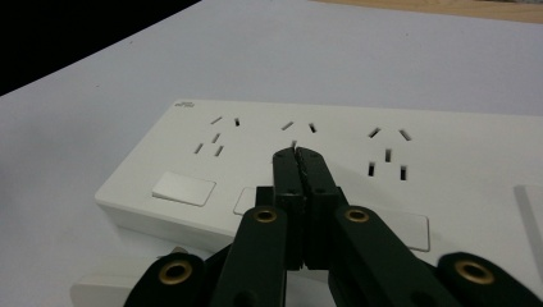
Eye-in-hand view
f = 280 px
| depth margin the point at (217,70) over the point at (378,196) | 152 millimetres. |
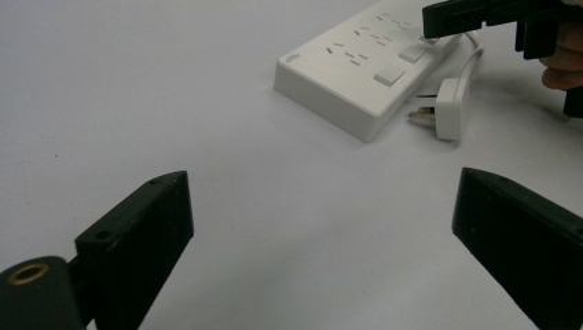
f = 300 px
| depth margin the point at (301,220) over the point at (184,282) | 28 millimetres. |
